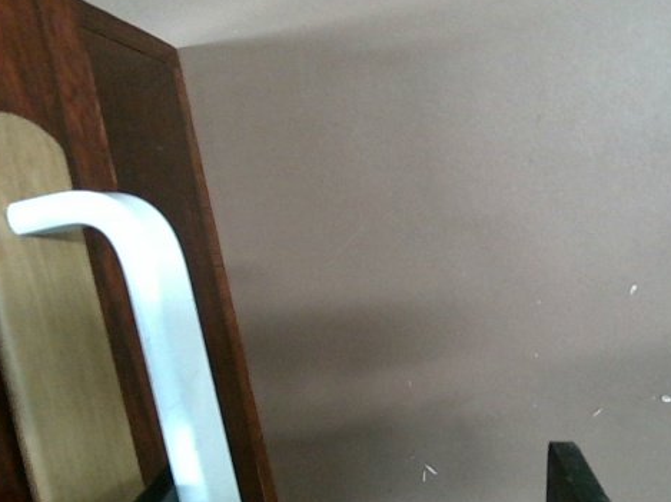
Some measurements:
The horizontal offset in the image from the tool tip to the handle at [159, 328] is 1.7 inches left.
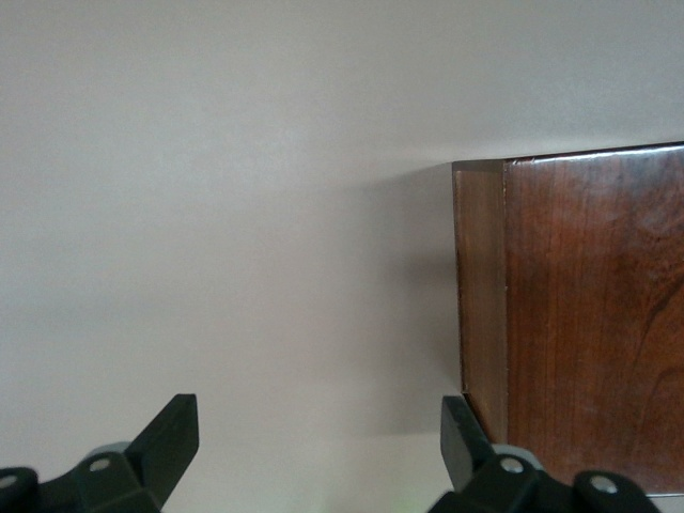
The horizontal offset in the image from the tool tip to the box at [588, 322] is 9.1 inches right.
